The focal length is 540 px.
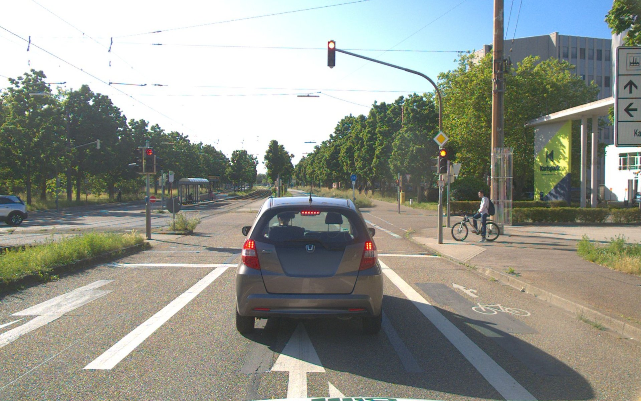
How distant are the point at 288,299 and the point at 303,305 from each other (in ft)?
0.57

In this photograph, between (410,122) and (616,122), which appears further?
(410,122)

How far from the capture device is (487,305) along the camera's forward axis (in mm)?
7985

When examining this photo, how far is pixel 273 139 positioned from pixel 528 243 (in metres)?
40.7

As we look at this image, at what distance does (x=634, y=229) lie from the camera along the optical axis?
27.9 meters

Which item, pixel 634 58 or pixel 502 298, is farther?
pixel 634 58

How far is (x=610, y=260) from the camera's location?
1254cm

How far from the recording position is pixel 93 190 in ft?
243

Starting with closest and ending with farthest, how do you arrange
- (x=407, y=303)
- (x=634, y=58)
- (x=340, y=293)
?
(x=340, y=293) < (x=407, y=303) < (x=634, y=58)

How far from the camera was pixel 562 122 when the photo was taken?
49.2 metres

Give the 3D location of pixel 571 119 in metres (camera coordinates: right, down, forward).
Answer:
(22.14, -6.64, 48.54)

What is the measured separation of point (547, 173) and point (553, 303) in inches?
1834

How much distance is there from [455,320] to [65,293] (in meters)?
6.04

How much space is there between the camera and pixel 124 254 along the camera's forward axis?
549 inches

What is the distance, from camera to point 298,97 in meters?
39.1

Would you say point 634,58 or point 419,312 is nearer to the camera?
point 419,312

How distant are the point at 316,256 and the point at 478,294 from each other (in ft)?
13.9

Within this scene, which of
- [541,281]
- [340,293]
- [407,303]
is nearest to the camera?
[340,293]

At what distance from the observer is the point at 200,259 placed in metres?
13.3

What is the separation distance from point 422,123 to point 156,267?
45346 millimetres

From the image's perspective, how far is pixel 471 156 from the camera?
54.9 meters

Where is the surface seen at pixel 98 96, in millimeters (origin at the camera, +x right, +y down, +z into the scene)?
(-28783, -12197, 68180)

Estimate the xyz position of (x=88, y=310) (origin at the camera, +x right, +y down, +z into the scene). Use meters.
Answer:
(-3.16, 1.44, 7.18)
